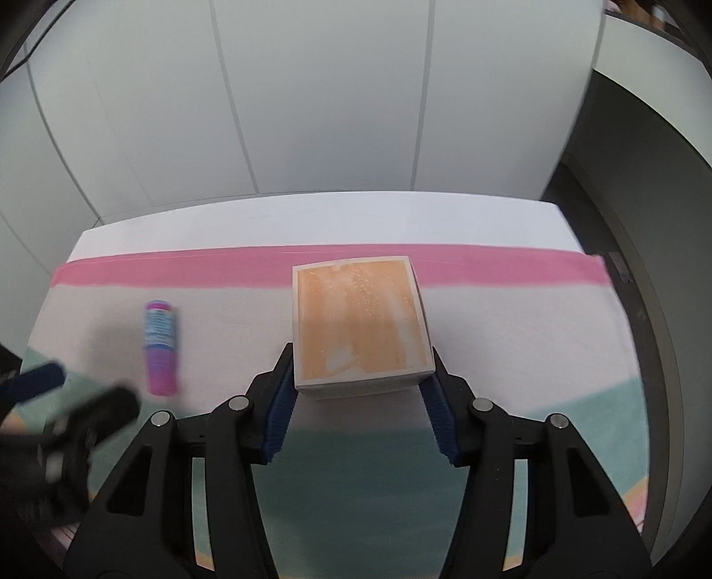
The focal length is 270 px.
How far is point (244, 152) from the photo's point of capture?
67.2cm

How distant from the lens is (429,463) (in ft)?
0.350

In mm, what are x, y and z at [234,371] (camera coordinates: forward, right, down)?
(132, -65, 48)

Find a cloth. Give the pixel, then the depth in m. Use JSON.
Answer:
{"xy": [223, 312], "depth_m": 0.151}

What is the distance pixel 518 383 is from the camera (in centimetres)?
12.4

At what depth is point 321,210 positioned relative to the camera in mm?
196

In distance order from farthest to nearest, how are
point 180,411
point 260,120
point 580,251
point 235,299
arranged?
point 260,120
point 580,251
point 235,299
point 180,411

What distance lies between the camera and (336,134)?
2.069 feet

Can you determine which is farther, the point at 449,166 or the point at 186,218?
the point at 449,166

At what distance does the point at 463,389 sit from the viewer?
3.24 inches

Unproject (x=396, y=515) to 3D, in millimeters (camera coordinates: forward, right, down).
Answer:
(92, 18, 108)

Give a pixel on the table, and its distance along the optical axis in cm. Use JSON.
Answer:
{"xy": [312, 218], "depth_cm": 19.2}

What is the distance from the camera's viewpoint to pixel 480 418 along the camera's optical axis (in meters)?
0.066

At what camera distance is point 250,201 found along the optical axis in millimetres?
205

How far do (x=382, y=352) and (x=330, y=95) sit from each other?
644mm

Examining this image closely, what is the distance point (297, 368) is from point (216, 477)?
0.051 metres

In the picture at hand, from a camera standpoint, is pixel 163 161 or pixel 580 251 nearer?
pixel 580 251

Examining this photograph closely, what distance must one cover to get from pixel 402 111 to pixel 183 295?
0.628 m

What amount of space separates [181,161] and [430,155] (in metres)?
0.746
